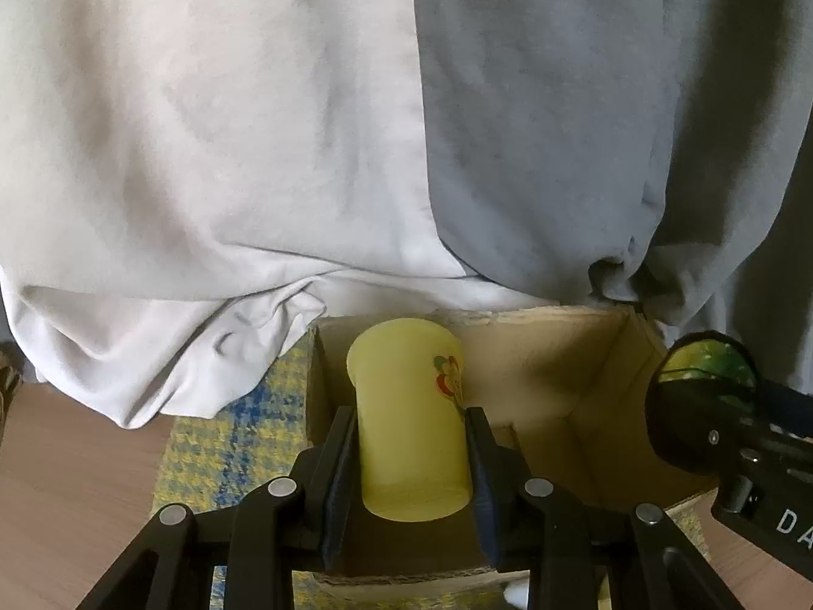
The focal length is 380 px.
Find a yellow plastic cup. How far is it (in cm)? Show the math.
Pixel: (405, 366)
Endpoints: (358, 423), (463, 416)
Size in the image = √((463 - 358)² + (423 - 416)²) = 105 px
Actual size ≈ 3.0 cm
Depth = focal length × actual size / size in the image = 380 × 3.0 / 105 = 10.9 cm
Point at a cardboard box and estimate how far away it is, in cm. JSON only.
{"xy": [560, 380], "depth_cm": 28.8}
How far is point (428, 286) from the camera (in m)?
0.387
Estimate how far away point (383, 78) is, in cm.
25.4
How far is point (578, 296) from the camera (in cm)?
40.7
